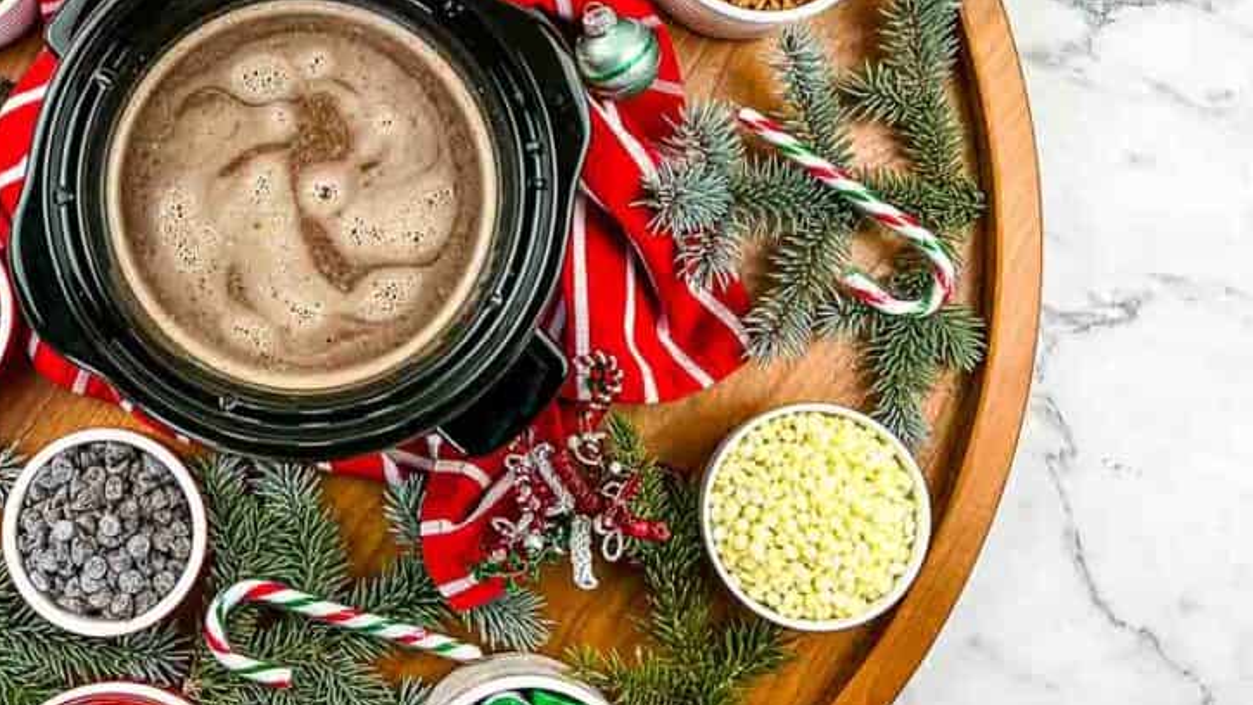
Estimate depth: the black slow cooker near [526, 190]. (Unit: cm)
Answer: approx. 78.4 centimeters
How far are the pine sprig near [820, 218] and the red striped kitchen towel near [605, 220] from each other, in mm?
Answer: approx. 87 millimeters
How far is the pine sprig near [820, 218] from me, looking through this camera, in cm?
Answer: approx. 85.9 centimeters
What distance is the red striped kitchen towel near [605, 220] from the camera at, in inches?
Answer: approx. 33.9 inches
